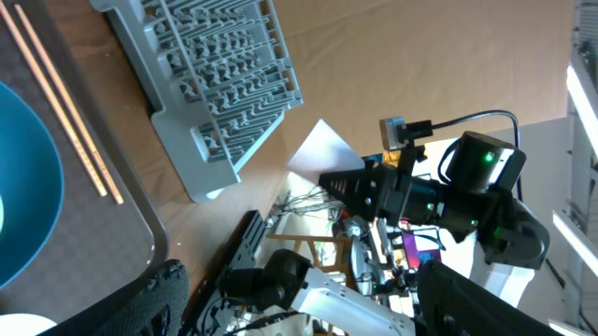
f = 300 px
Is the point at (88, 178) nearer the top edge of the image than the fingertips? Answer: yes
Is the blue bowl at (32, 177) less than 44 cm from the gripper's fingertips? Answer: yes
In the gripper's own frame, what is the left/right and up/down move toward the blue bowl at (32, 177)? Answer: left by 25.3 cm; down by 6.0 cm
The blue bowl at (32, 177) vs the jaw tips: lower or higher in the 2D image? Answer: higher
